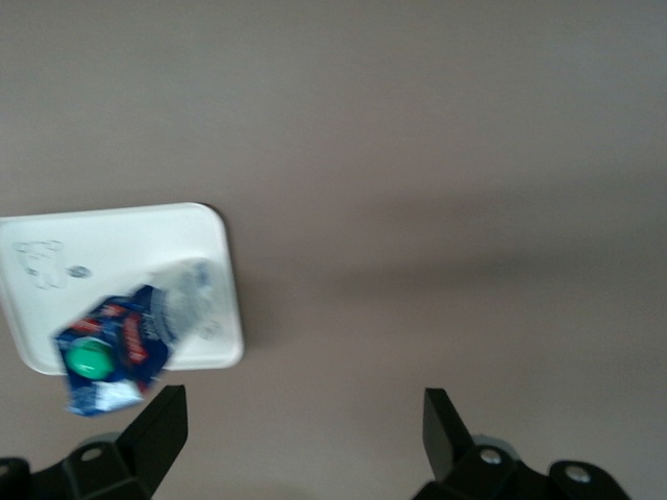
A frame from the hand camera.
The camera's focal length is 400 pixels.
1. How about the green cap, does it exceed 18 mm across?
yes
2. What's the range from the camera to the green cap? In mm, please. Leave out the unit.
330
